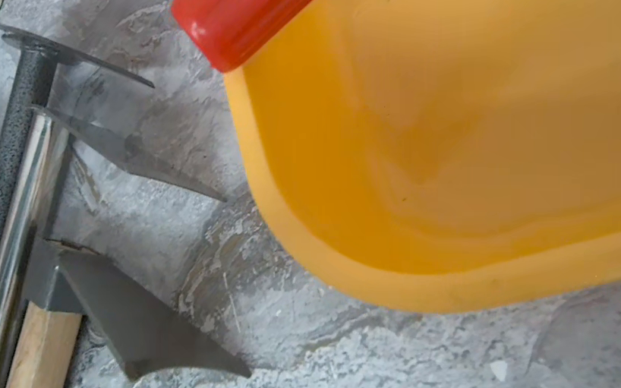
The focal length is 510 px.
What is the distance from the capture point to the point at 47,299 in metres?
0.224

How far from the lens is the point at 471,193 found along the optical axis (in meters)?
0.184

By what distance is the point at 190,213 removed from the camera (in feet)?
0.811

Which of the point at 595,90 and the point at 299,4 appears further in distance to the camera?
the point at 595,90

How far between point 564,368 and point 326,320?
8.0 cm

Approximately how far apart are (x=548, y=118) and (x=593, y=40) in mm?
26

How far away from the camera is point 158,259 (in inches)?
9.90

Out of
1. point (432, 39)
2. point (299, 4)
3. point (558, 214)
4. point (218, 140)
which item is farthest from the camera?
point (218, 140)

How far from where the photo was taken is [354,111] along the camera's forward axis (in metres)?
0.206

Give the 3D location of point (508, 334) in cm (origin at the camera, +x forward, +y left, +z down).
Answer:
(17.5, -6.2, 4.2)

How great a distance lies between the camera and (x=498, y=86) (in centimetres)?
18.9

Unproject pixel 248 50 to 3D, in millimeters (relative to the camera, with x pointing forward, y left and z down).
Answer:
(140, 18, -37)

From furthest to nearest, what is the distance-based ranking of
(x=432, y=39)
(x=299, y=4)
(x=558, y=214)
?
(x=432, y=39)
(x=558, y=214)
(x=299, y=4)

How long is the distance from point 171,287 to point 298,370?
0.079 m

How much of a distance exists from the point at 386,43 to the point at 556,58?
0.061 m

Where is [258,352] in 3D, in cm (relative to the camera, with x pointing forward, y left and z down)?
(21.4, 2.4, 6.3)

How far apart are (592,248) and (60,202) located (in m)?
0.284

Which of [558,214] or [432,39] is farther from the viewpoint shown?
[432,39]

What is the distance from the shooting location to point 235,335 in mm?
221

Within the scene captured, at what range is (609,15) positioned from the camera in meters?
0.178

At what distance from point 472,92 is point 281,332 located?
0.373ft

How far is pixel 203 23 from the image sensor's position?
0.133 meters
